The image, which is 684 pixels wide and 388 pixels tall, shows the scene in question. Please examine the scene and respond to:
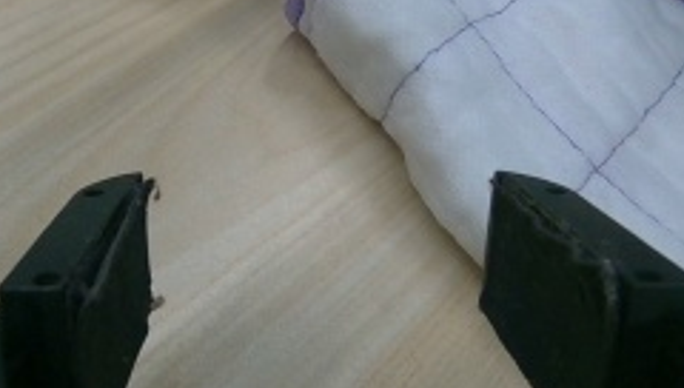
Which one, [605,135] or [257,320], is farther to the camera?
[605,135]

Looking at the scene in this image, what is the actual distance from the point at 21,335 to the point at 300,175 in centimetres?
9.4

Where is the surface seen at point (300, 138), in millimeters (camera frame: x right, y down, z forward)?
(-11, -14, 160)

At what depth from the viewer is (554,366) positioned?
0.085 metres

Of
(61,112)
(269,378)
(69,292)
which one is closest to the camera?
(69,292)

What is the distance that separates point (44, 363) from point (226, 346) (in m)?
0.064

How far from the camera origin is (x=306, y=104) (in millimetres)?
166

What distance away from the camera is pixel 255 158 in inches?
6.06

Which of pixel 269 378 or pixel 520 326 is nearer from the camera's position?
pixel 520 326

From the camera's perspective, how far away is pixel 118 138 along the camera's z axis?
0.149 meters

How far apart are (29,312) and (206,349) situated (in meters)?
0.066

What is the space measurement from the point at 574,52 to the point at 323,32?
0.214 feet

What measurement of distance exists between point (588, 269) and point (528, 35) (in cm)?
10.3

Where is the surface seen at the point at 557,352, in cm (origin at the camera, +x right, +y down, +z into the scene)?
(2.7, 2.0, 8.4)

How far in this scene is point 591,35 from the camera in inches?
6.67

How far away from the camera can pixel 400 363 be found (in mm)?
134

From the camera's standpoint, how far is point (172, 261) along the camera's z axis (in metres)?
0.135

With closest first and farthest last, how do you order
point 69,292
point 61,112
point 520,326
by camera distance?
1. point 69,292
2. point 520,326
3. point 61,112

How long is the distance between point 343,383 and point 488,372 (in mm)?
32

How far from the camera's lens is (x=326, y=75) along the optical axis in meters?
0.173

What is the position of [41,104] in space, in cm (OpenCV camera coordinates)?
(-7.7, -2.3, 15.0)

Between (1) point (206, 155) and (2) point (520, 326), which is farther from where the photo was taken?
(1) point (206, 155)

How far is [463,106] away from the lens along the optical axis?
0.481 feet
